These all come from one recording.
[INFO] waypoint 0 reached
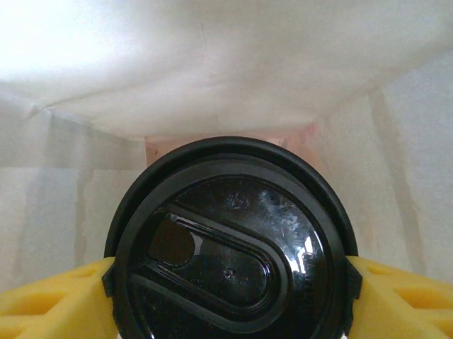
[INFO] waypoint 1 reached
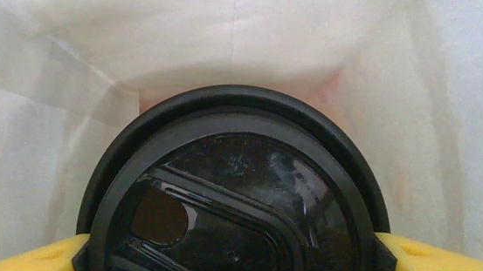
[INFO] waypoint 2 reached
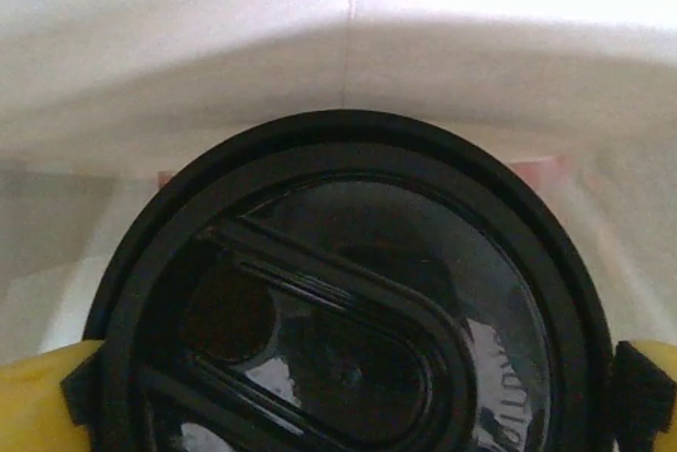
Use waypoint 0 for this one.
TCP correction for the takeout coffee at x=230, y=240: left: 0.0 inches, then up: 0.6 inches
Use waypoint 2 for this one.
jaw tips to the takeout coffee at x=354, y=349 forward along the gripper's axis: 0.4 inches
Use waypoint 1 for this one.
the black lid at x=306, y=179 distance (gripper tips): 1.1 inches
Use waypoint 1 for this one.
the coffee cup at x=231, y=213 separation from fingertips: 0.6 inches
